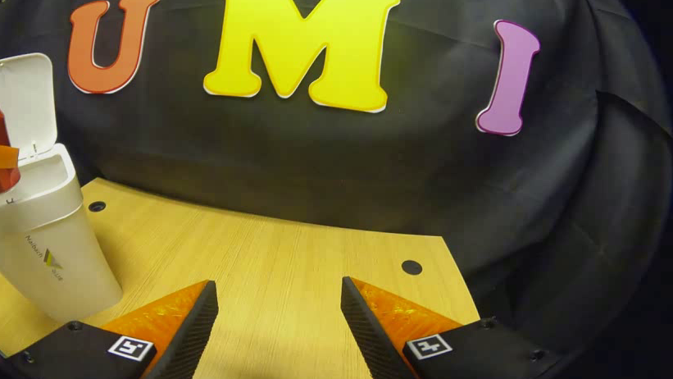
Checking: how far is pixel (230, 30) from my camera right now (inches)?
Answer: Roughly 15.0 inches from the viewpoint.
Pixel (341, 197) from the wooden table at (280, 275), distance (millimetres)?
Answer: Just about 243 millimetres.
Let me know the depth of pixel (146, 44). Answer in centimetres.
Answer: It's about 36.2 centimetres away.
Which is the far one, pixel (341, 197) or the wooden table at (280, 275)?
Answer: Pixel (341, 197), by depth.
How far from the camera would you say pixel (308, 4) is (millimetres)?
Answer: 370 millimetres or so.
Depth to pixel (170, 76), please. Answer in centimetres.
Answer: Around 41.2 centimetres.
